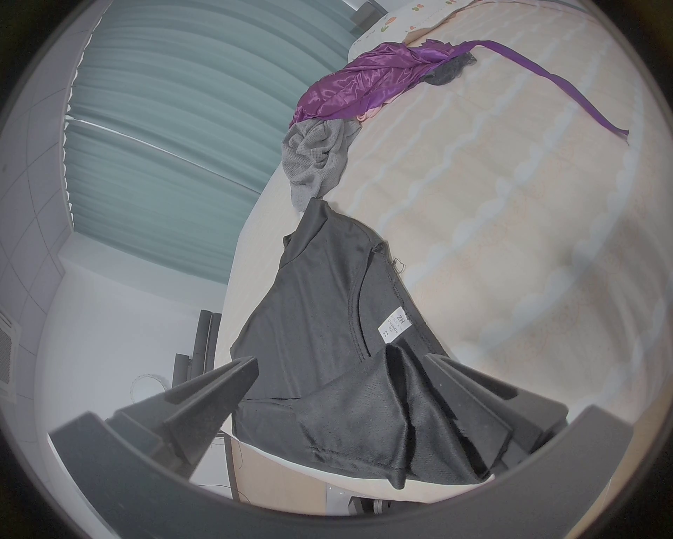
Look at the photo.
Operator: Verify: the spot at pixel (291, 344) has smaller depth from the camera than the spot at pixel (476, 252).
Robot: No.
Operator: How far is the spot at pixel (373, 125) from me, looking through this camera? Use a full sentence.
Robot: From the viewpoint of this photo, the spot at pixel (373, 125) is 298 mm away.
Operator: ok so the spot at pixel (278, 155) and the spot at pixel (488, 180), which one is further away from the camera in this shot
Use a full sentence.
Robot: Between the spot at pixel (278, 155) and the spot at pixel (488, 180), the more distant from the lens is the spot at pixel (278, 155).
